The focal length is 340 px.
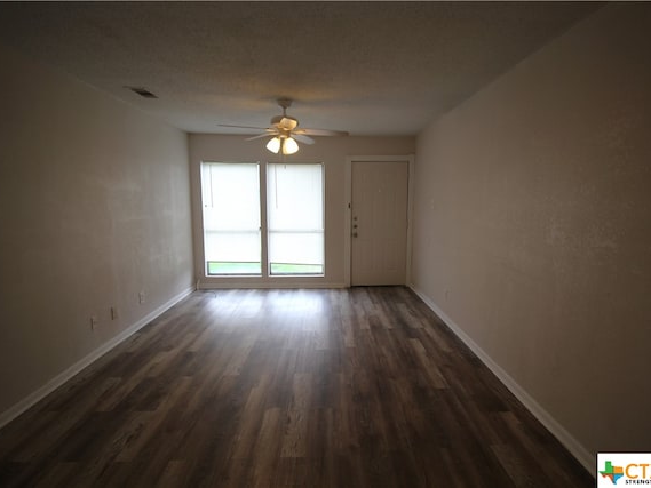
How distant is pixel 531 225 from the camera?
2.31 m

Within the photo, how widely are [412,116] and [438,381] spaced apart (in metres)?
2.94

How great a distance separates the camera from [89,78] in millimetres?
2818

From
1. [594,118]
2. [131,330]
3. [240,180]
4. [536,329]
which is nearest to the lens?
[594,118]

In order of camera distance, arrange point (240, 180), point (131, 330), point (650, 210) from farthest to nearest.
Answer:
point (240, 180)
point (131, 330)
point (650, 210)

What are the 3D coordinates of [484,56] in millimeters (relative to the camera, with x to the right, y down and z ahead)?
(1106, -1304, 2320)

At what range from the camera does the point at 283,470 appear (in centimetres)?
181

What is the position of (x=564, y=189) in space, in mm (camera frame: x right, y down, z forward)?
(1419, -326, 1970)

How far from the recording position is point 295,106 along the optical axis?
11.8 ft

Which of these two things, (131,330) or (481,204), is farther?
(131,330)

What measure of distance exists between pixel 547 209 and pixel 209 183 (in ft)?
15.2

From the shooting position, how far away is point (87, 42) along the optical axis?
2.19 meters

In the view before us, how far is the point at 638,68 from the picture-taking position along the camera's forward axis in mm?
1488

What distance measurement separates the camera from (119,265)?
11.4ft

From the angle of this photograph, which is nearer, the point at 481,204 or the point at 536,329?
the point at 536,329

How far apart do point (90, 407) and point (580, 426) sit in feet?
10.2

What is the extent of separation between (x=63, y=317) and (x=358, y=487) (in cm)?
254

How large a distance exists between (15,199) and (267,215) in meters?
3.33

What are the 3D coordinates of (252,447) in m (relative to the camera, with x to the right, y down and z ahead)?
(-0.43, 1.19, 1.98)

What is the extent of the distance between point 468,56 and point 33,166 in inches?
124

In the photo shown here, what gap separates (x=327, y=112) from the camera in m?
3.81

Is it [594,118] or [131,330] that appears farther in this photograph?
[131,330]

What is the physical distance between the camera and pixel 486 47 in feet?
7.14
